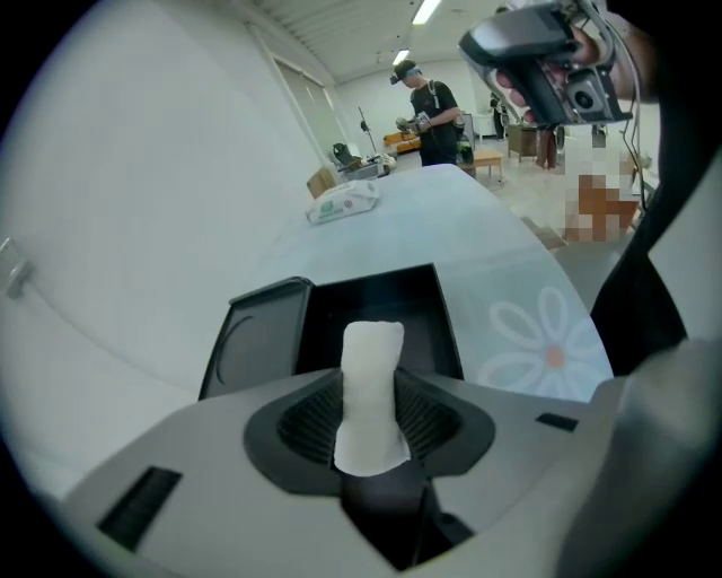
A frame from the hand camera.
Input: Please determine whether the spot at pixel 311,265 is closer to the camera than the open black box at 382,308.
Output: No
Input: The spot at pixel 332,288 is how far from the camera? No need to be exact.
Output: The distance from the camera to the spot at pixel 332,288 is 18 centimeters.
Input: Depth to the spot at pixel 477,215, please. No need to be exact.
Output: The spot at pixel 477,215 is at a depth of 25 centimeters.
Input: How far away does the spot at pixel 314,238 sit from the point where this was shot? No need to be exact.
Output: In camera coordinates, the spot at pixel 314,238 has a depth of 39 centimeters.
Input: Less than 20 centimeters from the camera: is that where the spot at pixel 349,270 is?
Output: No
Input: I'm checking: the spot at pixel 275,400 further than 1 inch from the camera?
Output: Yes
